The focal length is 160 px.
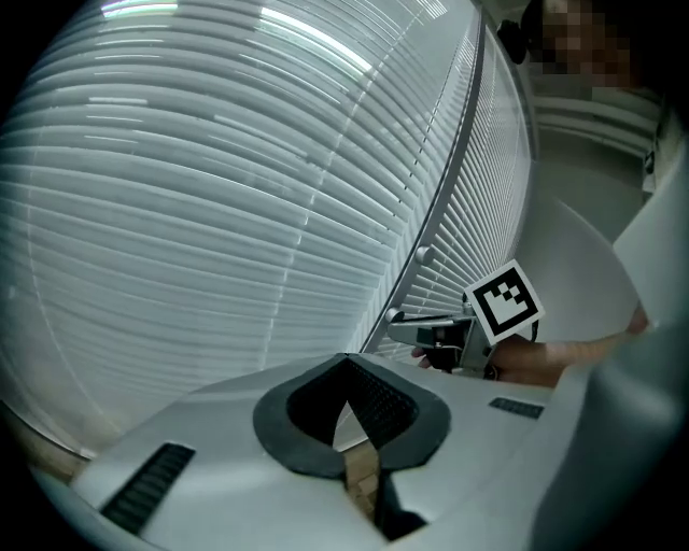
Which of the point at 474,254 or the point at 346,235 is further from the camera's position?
the point at 474,254

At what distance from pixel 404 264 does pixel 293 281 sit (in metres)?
0.170

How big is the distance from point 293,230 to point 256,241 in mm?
41

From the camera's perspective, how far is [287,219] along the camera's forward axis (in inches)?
6.42

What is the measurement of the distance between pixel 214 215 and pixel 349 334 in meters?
0.264

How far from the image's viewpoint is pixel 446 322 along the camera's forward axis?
166 millimetres

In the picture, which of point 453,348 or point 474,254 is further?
point 474,254

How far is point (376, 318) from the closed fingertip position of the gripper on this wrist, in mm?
170

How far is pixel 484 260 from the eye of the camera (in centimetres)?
51.8

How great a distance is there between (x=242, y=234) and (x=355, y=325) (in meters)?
0.226

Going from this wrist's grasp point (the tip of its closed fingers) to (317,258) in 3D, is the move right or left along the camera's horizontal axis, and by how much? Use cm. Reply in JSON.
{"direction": "left", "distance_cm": 4.2}

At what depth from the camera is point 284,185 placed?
0.147m

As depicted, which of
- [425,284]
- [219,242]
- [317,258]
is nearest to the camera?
[219,242]

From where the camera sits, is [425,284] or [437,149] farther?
[425,284]

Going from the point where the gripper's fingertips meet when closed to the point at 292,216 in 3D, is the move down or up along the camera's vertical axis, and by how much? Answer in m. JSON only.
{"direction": "up", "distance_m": 0.117}

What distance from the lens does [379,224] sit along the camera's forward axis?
0.224 meters

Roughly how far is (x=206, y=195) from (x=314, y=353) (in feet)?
0.876

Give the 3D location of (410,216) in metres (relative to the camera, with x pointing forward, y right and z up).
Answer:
(0.243, 0.107, 0.095)

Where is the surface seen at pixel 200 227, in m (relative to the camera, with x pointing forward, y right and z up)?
(0.121, -0.136, 0.046)

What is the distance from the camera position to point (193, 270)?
0.429 ft

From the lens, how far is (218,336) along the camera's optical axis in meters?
0.167

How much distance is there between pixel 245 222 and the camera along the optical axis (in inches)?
5.61

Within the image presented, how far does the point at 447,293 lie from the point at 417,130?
407 mm

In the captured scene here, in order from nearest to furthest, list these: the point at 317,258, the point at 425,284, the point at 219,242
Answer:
the point at 219,242 → the point at 317,258 → the point at 425,284

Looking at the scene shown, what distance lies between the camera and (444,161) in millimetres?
210

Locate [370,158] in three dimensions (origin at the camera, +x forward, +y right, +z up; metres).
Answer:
(0.177, 0.033, 0.147)

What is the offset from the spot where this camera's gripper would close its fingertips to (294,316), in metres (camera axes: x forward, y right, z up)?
(0.104, -0.076, -0.004)
